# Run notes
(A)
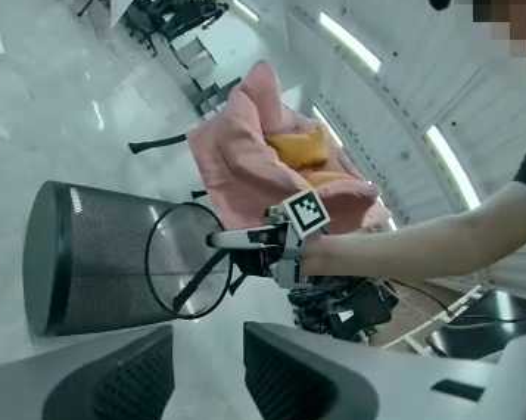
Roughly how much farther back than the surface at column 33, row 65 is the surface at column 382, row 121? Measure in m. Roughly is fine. 3.5m
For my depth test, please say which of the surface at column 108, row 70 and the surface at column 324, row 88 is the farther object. the surface at column 324, row 88
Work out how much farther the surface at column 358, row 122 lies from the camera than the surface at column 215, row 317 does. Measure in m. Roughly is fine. 3.9m
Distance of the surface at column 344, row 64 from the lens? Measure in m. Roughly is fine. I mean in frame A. 3.8m
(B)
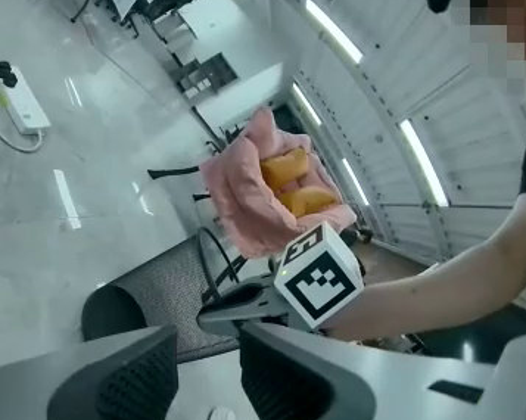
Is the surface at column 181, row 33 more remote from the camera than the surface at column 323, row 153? no
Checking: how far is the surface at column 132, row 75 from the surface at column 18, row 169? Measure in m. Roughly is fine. 1.7m
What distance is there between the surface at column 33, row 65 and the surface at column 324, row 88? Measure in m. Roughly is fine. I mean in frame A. 5.7m
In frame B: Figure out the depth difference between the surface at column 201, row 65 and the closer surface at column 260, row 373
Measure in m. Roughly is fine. 4.3m
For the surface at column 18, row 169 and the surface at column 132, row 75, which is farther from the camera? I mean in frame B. the surface at column 132, row 75
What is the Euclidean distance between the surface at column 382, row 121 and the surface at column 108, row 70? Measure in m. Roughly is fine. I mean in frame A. 4.3m
